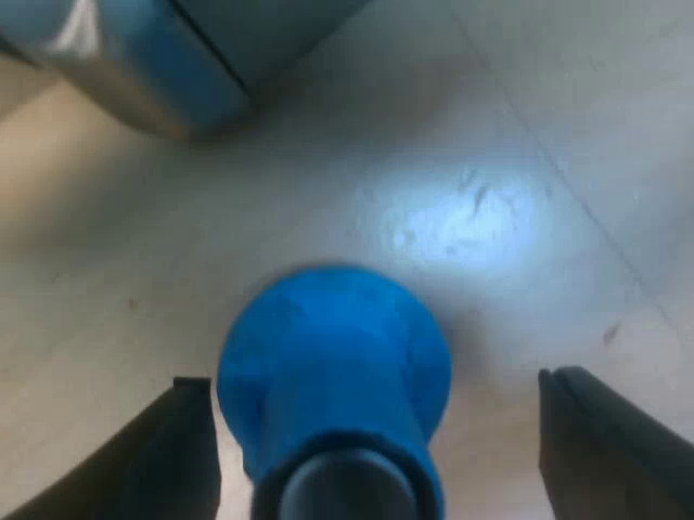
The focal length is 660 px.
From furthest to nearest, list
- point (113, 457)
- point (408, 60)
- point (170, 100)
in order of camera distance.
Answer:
point (408, 60) → point (170, 100) → point (113, 457)

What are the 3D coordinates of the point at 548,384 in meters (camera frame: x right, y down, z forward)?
(0.033, 0.018, 0.113)

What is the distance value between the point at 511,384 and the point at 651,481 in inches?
2.94

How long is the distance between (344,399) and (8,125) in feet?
0.311

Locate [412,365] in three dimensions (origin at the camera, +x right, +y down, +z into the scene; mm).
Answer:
(12, 18, 134)

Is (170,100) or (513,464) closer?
(170,100)

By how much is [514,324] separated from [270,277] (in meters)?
0.057

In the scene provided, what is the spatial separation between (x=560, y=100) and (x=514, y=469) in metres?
0.087

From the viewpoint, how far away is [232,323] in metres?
0.148

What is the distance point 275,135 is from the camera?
143 millimetres

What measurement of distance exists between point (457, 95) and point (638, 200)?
0.048 metres

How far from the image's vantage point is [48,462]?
0.150 m

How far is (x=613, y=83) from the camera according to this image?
0.479 ft

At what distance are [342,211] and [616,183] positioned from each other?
6.2 centimetres

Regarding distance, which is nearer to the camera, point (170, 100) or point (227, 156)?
point (170, 100)

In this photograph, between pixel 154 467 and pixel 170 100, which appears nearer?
pixel 154 467

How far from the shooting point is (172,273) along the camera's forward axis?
0.478 feet

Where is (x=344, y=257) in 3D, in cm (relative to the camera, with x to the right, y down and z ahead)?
(-0.3, -0.4, 14.8)

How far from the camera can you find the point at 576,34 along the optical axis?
0.472 ft

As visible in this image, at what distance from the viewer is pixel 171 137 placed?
0.449 feet

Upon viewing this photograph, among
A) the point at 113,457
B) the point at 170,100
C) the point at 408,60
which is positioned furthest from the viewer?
the point at 408,60

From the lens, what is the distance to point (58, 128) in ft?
0.456

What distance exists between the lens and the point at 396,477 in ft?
0.277
